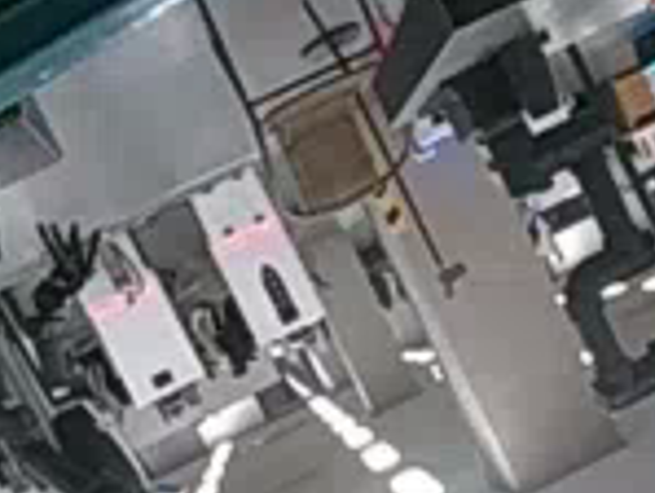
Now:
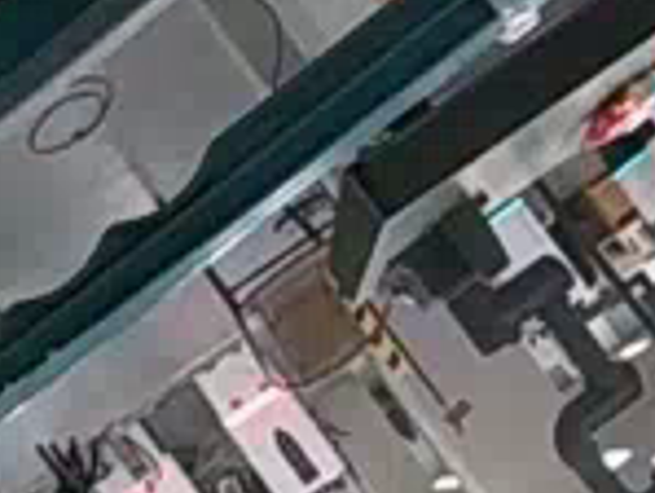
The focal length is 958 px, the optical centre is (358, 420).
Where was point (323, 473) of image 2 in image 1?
[303, 315]
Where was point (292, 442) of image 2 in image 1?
[277, 279]
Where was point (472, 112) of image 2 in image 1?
out of view
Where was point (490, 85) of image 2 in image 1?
out of view
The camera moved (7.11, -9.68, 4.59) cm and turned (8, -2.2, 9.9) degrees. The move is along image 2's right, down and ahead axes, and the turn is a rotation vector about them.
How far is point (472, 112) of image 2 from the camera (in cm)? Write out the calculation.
Same point in image 1: out of view, so can't triangulate
Estimated depth ≈ 137.2 cm
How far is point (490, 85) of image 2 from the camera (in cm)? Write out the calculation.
Same point in image 1: out of view, so can't triangulate
Estimated depth ≈ 137.5 cm
